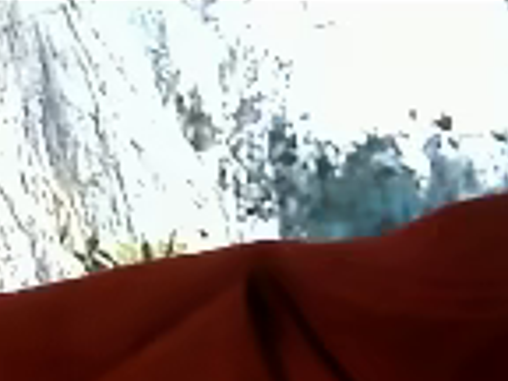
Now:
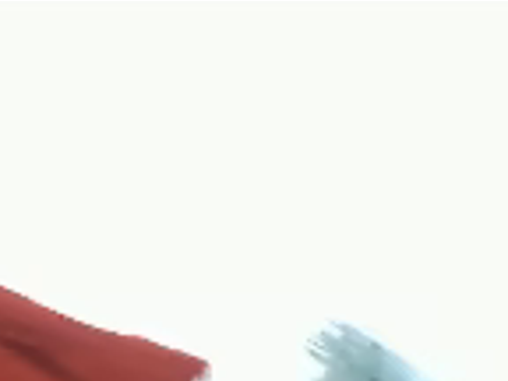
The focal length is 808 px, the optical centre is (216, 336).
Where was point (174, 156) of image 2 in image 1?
[103, 16]
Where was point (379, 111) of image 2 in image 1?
out of view
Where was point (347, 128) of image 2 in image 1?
out of view
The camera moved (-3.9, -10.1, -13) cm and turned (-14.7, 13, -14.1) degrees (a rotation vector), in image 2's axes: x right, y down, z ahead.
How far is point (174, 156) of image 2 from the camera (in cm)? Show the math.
In image 1: (103, 16)
Lens distortion: small
Without the rotation = (103, 16) rotated by (14.7, -13, 14.1) degrees = (4, -332)
Disparity in y = -332 − 156 = -488 px
Pixels from centre = -332 − 336 = -668 px
Depth = (focal length × move down − pixels from centre × move ahead) / disparity = (808 × (-10.1) − (-668) × (-13)) / (-488) = (-8160.8 − 8684) / (-488) = -16844.8 / (-488) = 34.5 cm
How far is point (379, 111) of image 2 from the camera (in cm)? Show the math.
In image 1: out of view, so can't triangulate
Estimated depth ≈ 32.1 cm
